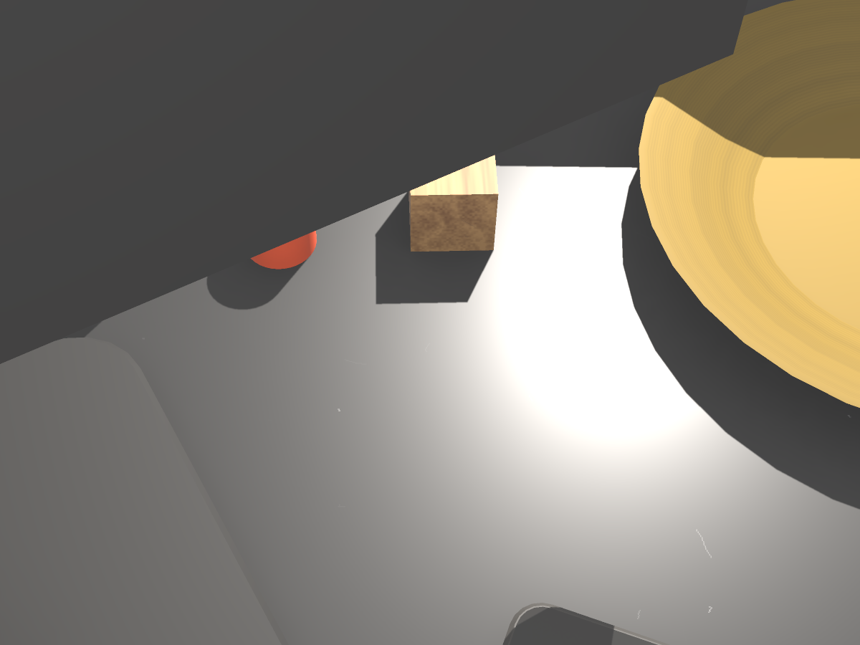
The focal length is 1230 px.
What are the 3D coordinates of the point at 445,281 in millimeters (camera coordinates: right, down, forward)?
(6, -15, 443)

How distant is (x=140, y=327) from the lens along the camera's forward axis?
42.9 cm

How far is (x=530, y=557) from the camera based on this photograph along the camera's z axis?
379mm

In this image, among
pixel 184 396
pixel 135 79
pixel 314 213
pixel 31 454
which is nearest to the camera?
pixel 135 79

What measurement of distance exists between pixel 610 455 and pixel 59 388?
18.2cm

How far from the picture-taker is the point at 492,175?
0.433m

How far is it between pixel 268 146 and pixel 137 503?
0.153m

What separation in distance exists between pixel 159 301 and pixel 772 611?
231 mm

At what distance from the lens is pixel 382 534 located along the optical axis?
0.383m

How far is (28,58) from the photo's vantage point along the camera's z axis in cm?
22.2

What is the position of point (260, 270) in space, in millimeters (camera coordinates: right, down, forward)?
(-62, -19, 445)

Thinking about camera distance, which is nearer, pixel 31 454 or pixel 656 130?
pixel 31 454

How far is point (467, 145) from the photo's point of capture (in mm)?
308

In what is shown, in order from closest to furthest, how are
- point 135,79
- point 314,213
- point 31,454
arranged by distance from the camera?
point 135,79 → point 314,213 → point 31,454

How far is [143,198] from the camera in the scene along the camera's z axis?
0.262 m

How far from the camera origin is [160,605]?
35.8 centimetres

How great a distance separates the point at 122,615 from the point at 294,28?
0.190 m

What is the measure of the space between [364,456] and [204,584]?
6.8cm

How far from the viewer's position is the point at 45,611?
35.6 centimetres

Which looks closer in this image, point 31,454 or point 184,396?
point 31,454

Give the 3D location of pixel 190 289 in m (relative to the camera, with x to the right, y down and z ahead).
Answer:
(-0.086, -0.012, 0.440)

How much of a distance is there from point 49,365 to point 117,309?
13.6 centimetres

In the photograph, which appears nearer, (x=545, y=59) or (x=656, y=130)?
(x=545, y=59)
